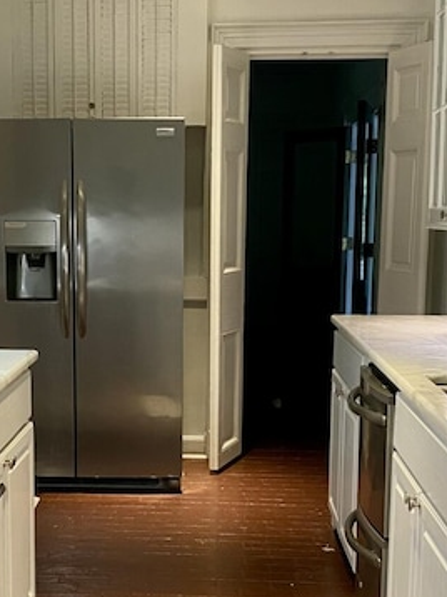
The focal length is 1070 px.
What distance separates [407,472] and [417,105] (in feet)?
9.79

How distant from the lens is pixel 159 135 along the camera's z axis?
504cm

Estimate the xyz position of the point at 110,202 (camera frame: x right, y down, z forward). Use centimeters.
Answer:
(-53, -45, 506)

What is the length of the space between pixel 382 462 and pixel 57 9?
3352 millimetres

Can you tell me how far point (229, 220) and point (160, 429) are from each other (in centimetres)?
112

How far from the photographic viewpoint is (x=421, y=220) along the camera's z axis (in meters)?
5.44

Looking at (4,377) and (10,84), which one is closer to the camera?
(4,377)

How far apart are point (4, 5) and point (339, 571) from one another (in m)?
3.32

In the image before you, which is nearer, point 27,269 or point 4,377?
point 4,377

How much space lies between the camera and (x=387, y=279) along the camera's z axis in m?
5.71

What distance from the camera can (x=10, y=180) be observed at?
5.00 meters

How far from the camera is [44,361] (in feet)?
16.7

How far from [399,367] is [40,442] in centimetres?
253

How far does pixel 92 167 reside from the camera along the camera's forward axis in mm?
5032

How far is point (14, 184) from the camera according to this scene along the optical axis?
5000mm

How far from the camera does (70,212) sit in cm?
504

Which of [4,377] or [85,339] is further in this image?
[85,339]

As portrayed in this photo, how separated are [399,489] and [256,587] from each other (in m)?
1.16

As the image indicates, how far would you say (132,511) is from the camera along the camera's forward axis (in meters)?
4.82

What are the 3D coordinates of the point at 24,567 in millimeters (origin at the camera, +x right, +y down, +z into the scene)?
(-607, 823, 3171)

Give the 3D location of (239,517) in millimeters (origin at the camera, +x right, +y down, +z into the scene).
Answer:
(72, 982, 4745)
